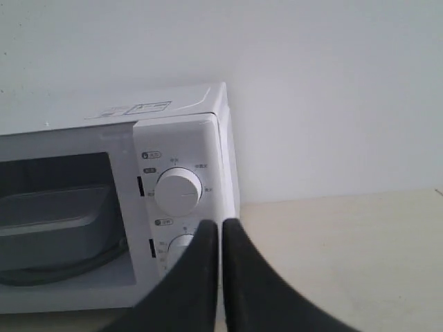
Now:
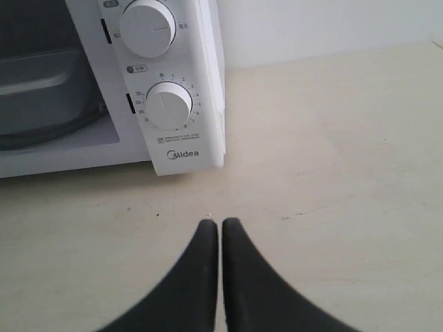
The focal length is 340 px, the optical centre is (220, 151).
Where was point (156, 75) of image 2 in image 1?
[180, 228]
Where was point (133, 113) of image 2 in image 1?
[154, 257]
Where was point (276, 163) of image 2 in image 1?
hidden
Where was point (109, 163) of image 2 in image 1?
[122, 304]
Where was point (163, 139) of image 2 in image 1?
hidden
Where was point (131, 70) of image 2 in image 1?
[159, 223]
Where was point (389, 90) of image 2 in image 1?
[398, 239]
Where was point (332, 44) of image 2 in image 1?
[340, 186]
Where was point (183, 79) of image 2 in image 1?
hidden
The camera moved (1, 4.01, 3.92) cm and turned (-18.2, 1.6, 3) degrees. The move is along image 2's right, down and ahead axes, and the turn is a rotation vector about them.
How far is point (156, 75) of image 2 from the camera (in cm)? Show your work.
Match in image 1: (180, 228)
Lens distortion: small
Without the rotation = (180, 228) rotated by (18.2, -1.6, -3) degrees = (172, 121)
Parallax in y = 121 - 75 = 46 px
Pixels from centre = 121 - 151 = -30 px
Depth = (focal length * move down - pixels from centre * move ahead) / parallax = (340 * 4.01 - (-30) * 3.92) / 46 = (1363.4 - (-117.6)) / 46 = 1481 / 46 = 32.2 cm
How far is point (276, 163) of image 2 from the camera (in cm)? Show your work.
Match in image 1: hidden, so can't triangulate
Depth by eye ~ 42.4 cm
